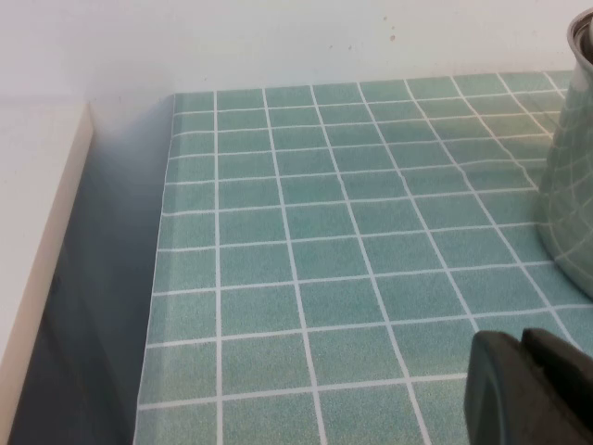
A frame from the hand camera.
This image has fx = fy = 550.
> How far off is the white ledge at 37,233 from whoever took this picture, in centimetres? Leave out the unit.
40.8
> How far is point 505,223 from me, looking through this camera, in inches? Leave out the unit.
15.7
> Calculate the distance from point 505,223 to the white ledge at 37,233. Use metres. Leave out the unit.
0.338
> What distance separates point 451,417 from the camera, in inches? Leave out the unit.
11.0
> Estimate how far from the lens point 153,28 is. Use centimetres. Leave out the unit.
53.8
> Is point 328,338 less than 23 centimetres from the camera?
No.
